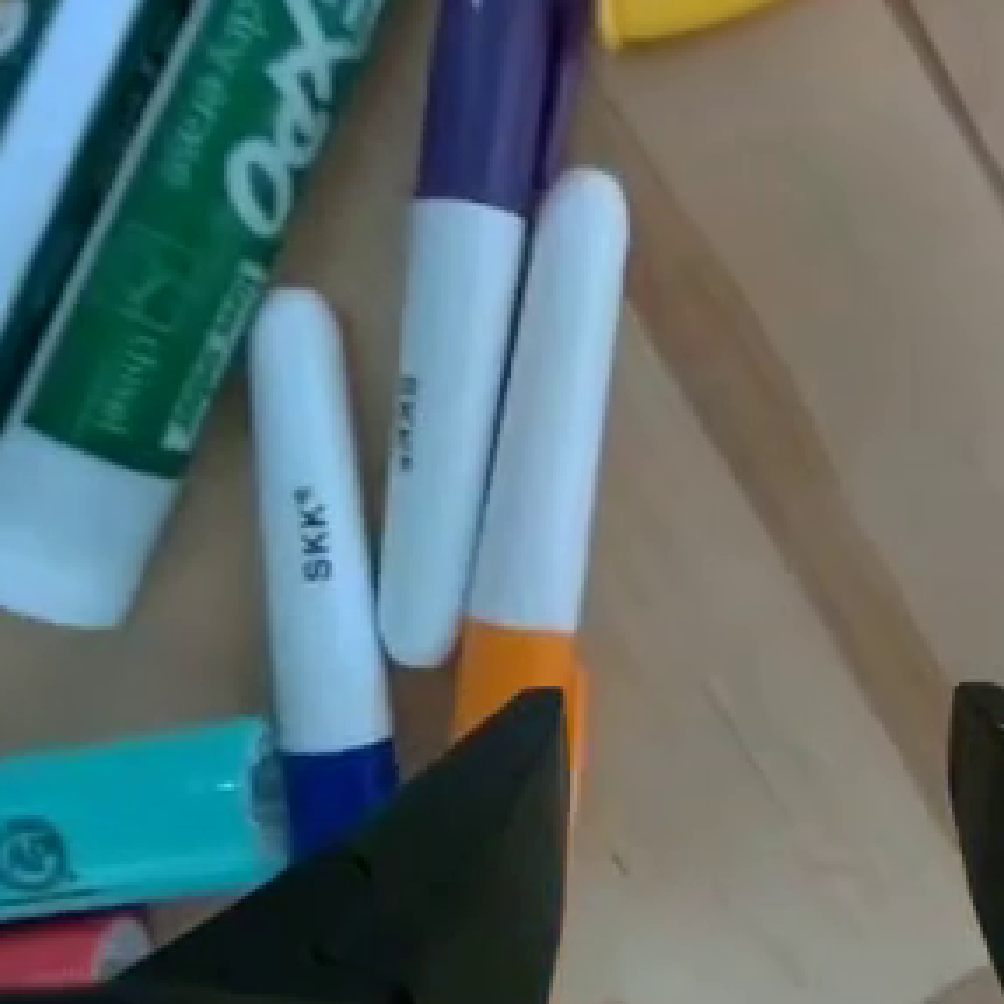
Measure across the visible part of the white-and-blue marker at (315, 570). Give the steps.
Physical span ≈ 1.2 cm
Endpoints: (263, 576), (371, 565)
Span in the image = √((371 - 263)² + (576 - 565)²) = 109 px
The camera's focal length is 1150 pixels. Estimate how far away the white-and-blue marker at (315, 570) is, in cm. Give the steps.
Distance from the camera = focal length · physical span / span in the image = 1150 · 1.2 / 109 = 12.7 cm
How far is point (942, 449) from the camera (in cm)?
13.5
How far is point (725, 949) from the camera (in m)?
0.14
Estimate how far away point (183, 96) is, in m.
0.11
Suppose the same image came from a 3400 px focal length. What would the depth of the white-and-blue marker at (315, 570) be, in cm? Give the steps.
Distance from the camera = focal length · physical span / span in the image = 3400 · 1.2 / 109 = 37.4 cm
